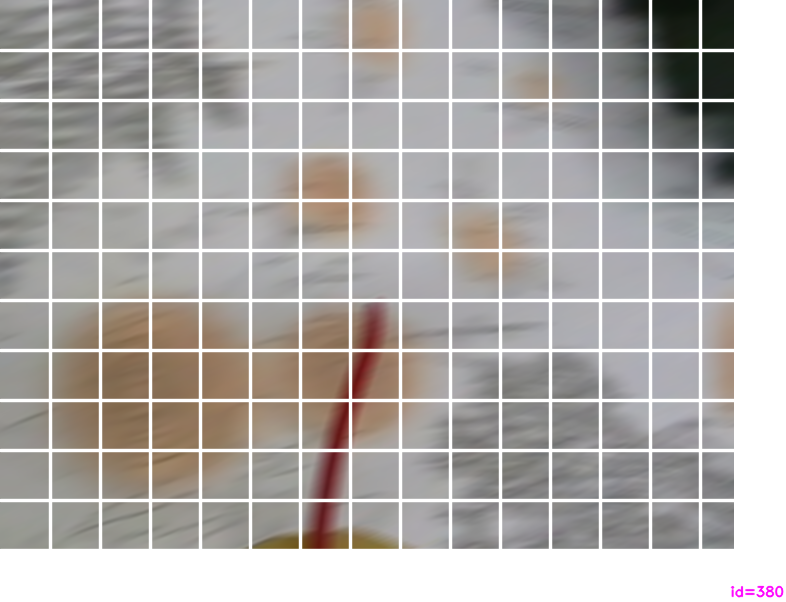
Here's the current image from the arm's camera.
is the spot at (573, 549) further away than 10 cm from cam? Yes
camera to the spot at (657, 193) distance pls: Around 19.9 cm
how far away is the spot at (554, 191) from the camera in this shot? Around 19.4 cm
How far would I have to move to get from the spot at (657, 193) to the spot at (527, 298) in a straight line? Around 4.2 cm
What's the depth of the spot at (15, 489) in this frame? Around 15.8 cm
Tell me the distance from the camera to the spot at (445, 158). Around 19.1 cm
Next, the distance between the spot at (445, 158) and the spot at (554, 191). Around 2.7 cm
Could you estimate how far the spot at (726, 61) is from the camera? Around 17.6 cm
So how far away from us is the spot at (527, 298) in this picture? Around 18.7 cm
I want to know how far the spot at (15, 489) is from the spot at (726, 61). Around 17.0 cm
